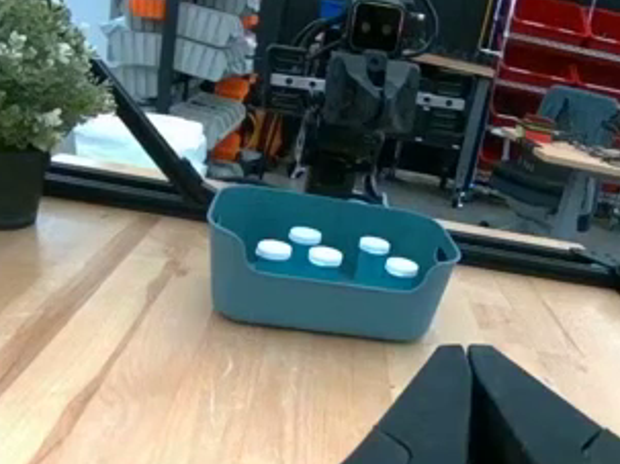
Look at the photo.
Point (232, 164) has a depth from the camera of 3492 mm.
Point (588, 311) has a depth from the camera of 674 mm.
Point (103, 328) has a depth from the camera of 495 mm.
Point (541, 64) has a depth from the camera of 4416 mm.
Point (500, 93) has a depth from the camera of 4500 mm.
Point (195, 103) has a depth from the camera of 3024 mm.
